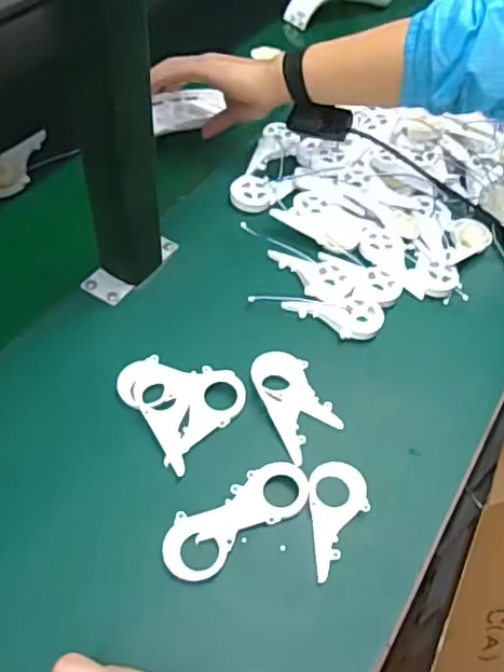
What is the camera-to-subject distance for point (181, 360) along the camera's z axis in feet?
1.787

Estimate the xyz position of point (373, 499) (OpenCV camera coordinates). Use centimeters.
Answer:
(9.8, 13.2, 46.5)

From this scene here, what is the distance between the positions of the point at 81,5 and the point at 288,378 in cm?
30.6

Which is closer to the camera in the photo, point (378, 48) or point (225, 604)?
point (225, 604)

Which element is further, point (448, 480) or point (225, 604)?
point (448, 480)

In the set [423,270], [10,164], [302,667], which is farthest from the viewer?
[10,164]

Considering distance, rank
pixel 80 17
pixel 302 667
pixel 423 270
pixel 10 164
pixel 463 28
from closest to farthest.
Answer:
pixel 302 667 → pixel 80 17 → pixel 463 28 → pixel 423 270 → pixel 10 164

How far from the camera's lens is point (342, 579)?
1.397 ft

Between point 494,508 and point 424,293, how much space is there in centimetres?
35.1

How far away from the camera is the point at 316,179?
27.57 inches

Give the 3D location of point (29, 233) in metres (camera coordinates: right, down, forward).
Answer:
(-0.215, -0.095, 0.636)

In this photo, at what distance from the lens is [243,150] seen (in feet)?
2.618

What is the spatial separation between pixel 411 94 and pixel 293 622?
1.595 feet

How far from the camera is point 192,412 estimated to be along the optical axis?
1.667 ft

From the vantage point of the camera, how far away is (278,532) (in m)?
0.449

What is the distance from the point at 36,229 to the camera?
2.101ft

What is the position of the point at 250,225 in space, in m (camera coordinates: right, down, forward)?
(0.002, -0.109, 0.654)

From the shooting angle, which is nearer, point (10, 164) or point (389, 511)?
point (389, 511)

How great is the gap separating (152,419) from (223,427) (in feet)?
0.190

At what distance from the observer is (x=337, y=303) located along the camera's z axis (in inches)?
23.41

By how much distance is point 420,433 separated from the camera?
0.510 m

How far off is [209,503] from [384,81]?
0.449 meters

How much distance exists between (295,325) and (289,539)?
0.214 meters
